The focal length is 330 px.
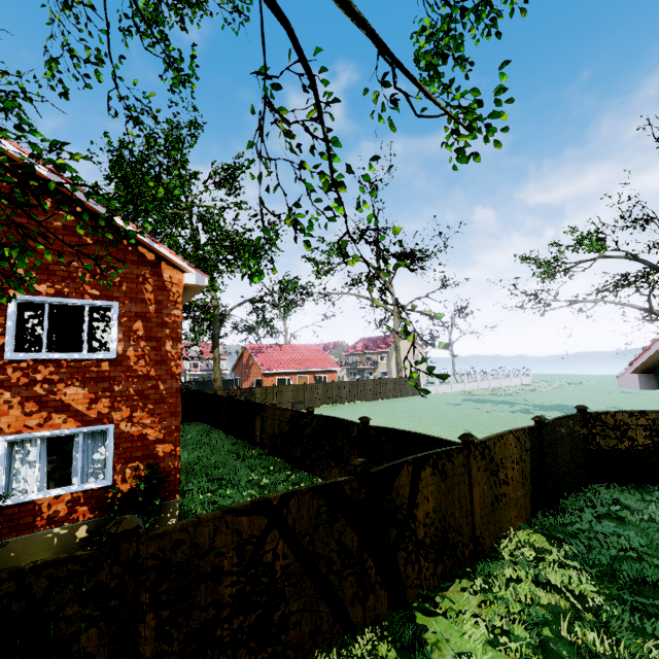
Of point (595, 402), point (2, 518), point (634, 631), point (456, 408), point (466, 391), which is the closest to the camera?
point (634, 631)

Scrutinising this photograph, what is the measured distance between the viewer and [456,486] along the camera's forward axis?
6746 millimetres

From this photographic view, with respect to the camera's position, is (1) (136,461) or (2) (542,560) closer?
(2) (542,560)

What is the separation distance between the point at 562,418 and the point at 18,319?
14460mm

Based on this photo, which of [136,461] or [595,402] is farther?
[595,402]

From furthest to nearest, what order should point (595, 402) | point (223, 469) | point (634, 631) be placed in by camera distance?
point (595, 402)
point (223, 469)
point (634, 631)

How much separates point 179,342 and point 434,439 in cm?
708

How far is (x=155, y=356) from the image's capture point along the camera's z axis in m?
8.68

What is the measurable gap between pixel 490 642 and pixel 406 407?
26217 mm

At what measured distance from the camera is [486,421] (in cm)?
2222

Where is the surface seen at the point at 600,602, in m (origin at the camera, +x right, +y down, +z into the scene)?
(4.60, 4.63, 5.59)

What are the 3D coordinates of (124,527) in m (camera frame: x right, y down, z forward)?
(-2.16, 2.08, 3.46)

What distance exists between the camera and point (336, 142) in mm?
3539

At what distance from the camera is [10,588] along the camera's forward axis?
9.84 ft

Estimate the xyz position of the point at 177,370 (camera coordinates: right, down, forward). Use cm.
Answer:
(-412, 110, 895)

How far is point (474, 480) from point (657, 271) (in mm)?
18204

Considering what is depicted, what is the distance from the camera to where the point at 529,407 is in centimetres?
2814

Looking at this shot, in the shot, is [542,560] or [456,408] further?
[456,408]

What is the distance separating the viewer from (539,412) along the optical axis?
25.4 metres

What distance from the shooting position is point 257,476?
1181cm

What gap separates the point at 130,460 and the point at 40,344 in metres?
3.40

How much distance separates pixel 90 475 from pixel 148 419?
1.66 metres

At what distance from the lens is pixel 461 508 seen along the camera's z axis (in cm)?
677
